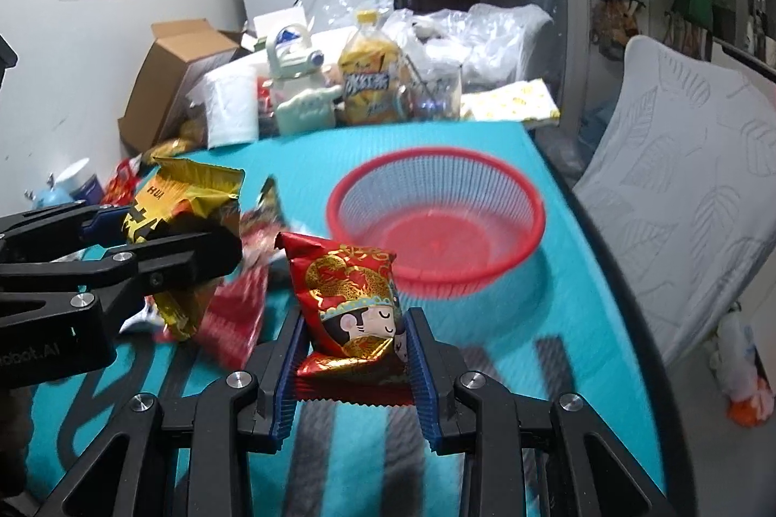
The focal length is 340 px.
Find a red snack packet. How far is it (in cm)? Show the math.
Pixel: (343, 285)
Edges: (306, 323), (399, 311)
Span in the image = sqrt((399 - 306)^2 + (323 - 311)^2) = 94 px
Physical span ≈ 3.0 cm
Distance from the camera = focal length * physical span / span in the image = 340 * 3.0 / 94 = 10.9 cm
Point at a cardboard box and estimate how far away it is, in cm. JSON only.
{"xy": [187, 50], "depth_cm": 49.5}
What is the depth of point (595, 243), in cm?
27.7
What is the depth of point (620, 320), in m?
0.198
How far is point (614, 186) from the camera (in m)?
0.465
